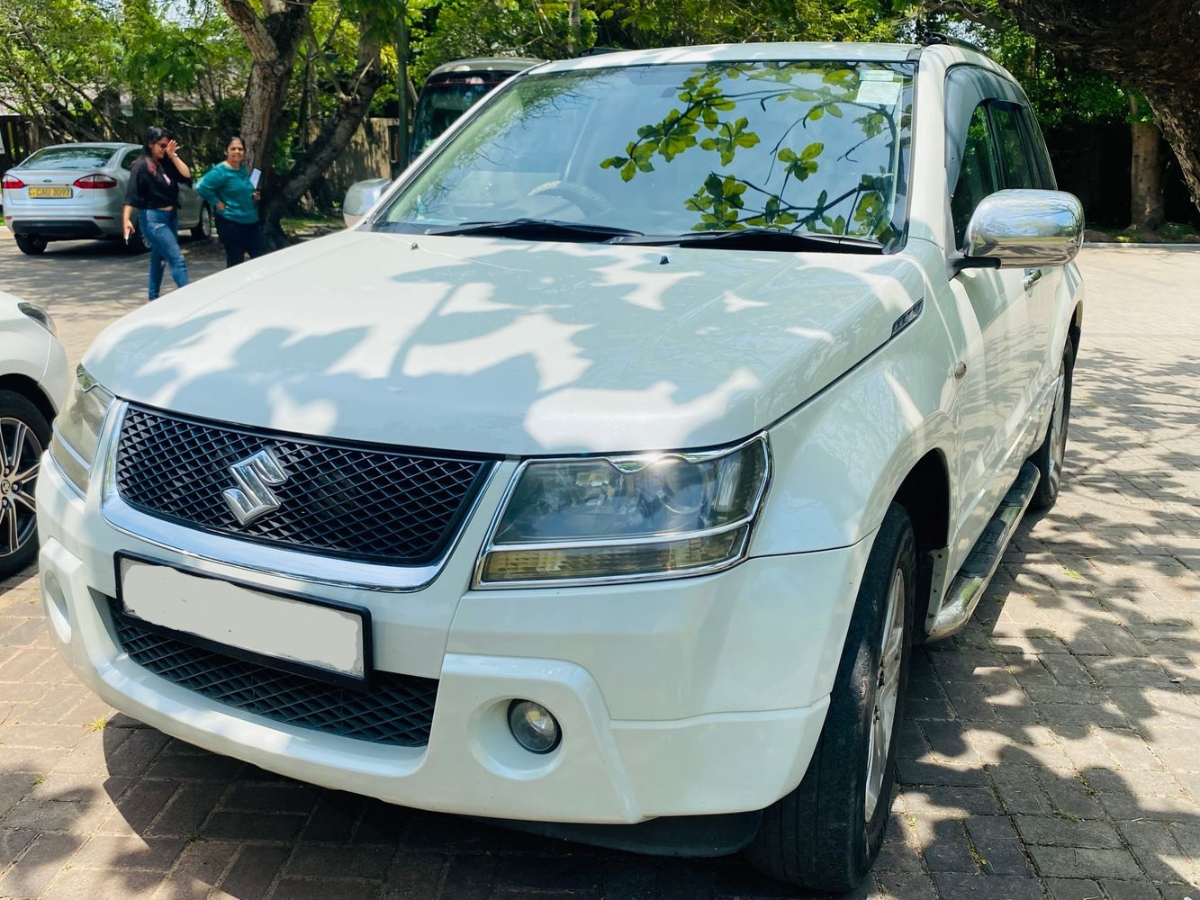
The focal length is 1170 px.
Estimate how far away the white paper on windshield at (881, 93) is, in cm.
372.7
